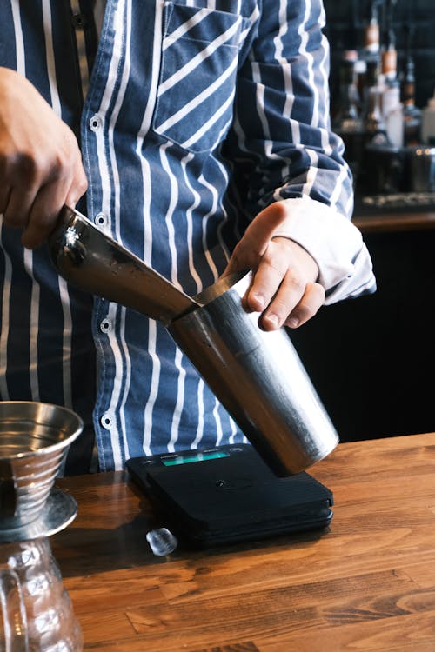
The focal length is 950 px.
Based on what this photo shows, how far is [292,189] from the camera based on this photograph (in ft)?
4.19

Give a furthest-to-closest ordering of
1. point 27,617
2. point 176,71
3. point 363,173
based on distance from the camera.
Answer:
point 363,173
point 176,71
point 27,617

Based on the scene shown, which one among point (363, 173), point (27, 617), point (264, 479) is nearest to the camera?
point (27, 617)

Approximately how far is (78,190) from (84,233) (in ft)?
0.32

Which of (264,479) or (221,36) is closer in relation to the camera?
(264,479)

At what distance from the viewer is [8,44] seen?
114 cm

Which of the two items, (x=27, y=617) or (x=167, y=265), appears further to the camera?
(x=167, y=265)

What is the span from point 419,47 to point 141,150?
2323 millimetres

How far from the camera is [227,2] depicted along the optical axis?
4.10 feet

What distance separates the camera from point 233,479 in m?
1.01

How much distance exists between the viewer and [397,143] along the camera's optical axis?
3.08m

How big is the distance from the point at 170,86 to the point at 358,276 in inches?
13.8

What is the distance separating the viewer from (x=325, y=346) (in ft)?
8.56

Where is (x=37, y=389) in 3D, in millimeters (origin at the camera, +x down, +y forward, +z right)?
(83, 1246, -236)

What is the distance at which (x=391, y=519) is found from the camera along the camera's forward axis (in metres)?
0.97

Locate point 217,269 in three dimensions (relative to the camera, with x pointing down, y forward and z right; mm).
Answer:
(-79, 1312, -1)

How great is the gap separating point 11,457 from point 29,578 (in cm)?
12

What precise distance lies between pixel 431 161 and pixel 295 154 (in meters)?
1.64

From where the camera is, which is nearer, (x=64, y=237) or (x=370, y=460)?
(x=64, y=237)

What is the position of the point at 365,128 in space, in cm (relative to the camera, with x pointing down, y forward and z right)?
(-63, 301, 47)

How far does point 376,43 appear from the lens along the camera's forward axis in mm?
3070

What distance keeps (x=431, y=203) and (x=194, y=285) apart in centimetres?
158

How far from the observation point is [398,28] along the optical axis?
3246 millimetres
